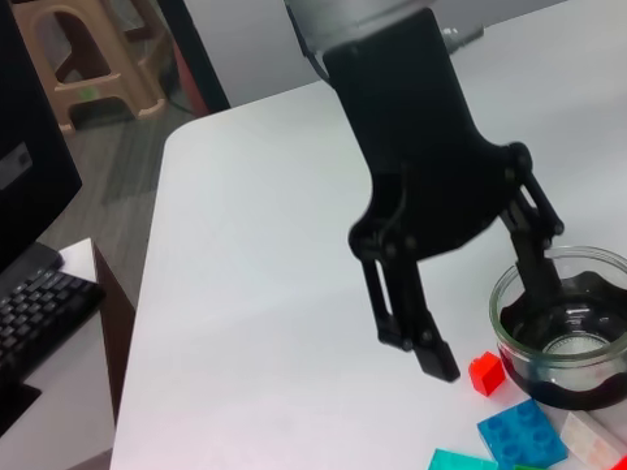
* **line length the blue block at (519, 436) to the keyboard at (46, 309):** 65 cm
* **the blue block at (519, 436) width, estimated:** 3 cm
